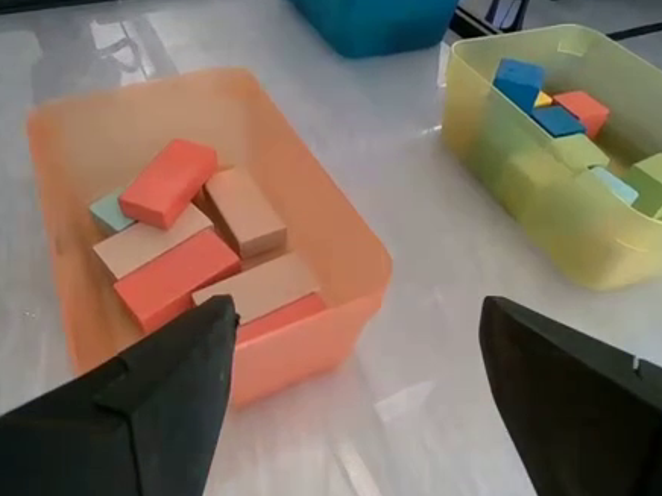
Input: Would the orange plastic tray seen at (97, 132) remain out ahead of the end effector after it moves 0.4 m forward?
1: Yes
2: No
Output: 2
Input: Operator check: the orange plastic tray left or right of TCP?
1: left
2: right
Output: 1
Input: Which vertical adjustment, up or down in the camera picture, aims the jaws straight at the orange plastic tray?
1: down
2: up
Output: 2
